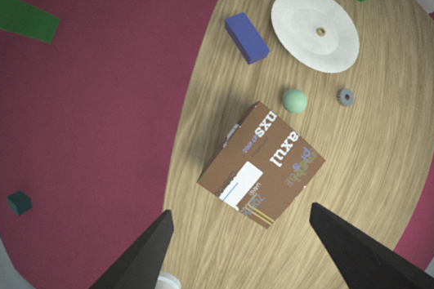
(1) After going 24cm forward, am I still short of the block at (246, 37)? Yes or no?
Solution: No.
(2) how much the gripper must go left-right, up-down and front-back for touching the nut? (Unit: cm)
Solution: 16.7cm right; 24.2cm up; 18.7cm forward.
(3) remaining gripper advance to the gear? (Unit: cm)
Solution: 18.6cm.
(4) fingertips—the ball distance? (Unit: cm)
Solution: 20.4cm.
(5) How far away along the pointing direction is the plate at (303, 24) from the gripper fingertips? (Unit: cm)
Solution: 19.1cm.
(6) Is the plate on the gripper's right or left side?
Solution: Right.
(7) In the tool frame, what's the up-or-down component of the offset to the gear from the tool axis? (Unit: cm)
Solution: 11.7cm up.
